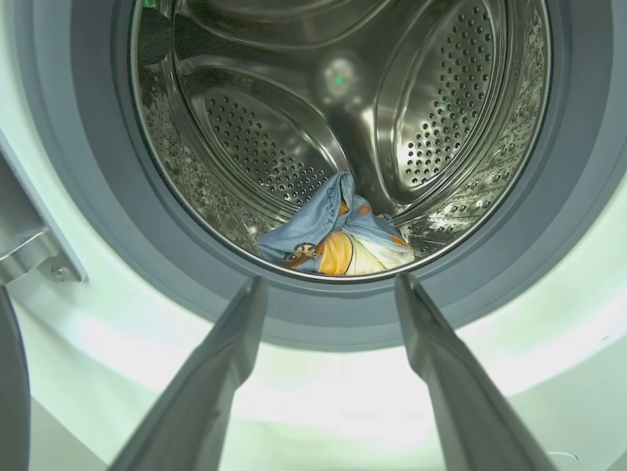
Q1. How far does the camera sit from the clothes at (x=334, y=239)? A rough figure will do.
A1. The clothes at (x=334, y=239) sits about 33 centimetres away.

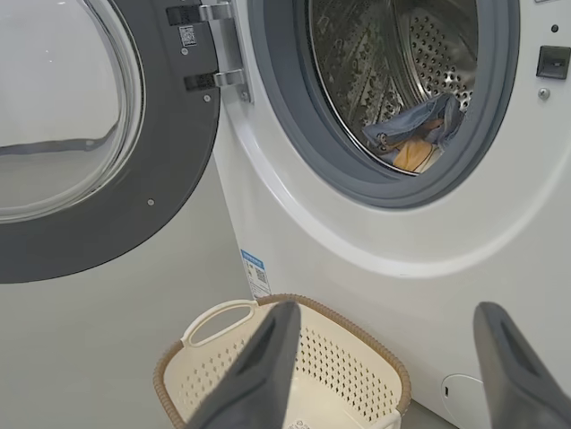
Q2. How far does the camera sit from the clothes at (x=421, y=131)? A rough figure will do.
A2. The clothes at (x=421, y=131) sits about 55 centimetres away.

